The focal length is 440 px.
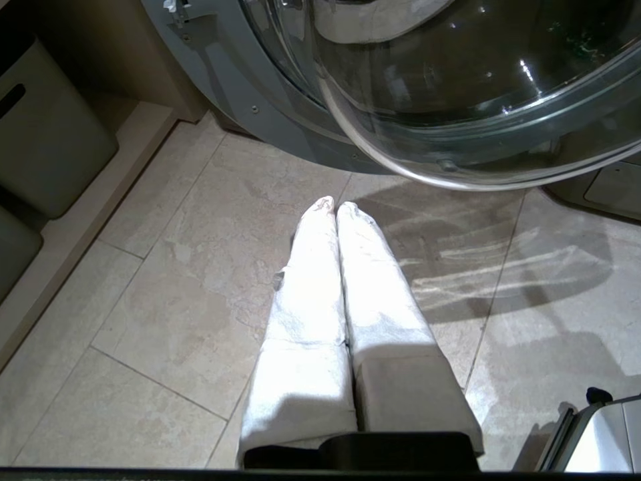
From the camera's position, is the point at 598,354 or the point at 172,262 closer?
the point at 598,354

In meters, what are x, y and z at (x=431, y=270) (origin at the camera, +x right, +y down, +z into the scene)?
(0.201, 0.055, 0.809)

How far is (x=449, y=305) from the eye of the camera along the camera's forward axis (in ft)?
2.54

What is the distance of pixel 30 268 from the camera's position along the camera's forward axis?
92.1cm

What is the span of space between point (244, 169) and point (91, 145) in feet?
1.16

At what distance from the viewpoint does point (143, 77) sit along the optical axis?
3.266 feet

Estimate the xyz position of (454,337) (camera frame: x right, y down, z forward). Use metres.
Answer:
(0.225, 0.162, 0.746)

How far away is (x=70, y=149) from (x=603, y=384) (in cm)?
109.1

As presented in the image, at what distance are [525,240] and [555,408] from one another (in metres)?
0.29

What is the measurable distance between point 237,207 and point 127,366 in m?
0.39

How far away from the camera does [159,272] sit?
2.977 ft

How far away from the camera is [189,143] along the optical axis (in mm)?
1079

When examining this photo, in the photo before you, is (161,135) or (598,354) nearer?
(598,354)

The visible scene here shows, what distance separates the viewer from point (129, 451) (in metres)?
0.74

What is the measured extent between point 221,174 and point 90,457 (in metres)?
0.63

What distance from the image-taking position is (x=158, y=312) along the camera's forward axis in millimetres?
862

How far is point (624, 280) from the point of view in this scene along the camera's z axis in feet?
2.45

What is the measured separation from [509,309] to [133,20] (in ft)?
2.86

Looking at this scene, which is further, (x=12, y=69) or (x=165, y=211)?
(x=165, y=211)

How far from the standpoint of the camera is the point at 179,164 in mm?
1048

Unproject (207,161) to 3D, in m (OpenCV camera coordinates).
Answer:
(-0.272, -0.193, 1.037)
